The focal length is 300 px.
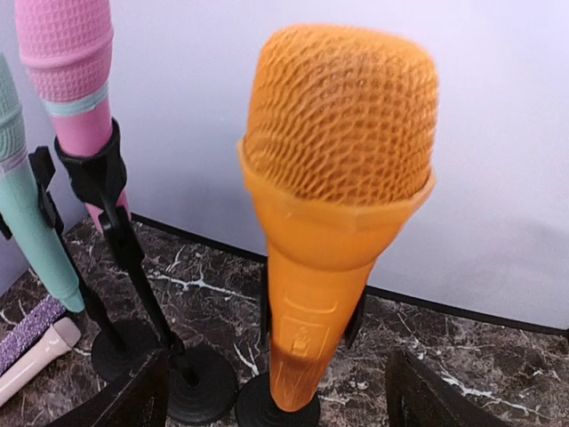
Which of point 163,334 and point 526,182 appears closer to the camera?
point 163,334

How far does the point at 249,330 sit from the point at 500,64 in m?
0.497

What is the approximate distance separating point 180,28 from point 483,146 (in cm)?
45.1

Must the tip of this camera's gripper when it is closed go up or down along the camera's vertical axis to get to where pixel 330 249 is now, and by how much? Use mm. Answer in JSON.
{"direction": "up", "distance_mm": 44}

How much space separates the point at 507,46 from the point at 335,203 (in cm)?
37.3

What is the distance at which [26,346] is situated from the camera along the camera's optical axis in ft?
1.095

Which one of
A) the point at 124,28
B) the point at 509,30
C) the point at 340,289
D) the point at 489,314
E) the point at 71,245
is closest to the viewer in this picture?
the point at 340,289

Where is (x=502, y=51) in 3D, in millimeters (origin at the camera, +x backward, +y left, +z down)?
(-252, -265, -191)

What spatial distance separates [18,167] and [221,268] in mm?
416

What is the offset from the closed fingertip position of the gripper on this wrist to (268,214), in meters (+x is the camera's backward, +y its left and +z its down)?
(0.026, 0.002, -0.052)

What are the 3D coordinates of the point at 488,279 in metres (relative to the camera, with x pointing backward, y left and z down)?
(-0.427, -0.364, 0.112)

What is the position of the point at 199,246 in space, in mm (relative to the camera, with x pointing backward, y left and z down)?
(-571, 147, 62)

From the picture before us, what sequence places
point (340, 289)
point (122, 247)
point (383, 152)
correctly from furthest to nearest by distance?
point (122, 247), point (340, 289), point (383, 152)

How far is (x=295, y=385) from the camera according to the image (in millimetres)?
142

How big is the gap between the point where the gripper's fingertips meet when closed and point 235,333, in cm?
36.6

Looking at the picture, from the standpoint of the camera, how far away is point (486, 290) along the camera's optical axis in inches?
17.27

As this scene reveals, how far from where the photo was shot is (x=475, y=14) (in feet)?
0.796

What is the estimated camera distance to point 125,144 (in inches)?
21.54

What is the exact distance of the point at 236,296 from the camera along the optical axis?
1.590ft

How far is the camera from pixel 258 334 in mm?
432

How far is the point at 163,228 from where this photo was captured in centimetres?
60.5

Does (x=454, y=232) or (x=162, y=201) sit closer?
(x=454, y=232)

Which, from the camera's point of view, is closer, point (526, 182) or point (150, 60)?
point (526, 182)

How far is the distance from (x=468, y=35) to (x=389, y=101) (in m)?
0.345

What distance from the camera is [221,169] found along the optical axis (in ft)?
1.623

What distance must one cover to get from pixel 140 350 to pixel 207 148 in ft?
1.077

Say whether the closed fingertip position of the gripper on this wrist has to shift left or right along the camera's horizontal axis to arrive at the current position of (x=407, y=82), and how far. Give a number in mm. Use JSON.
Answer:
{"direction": "right", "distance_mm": 24}
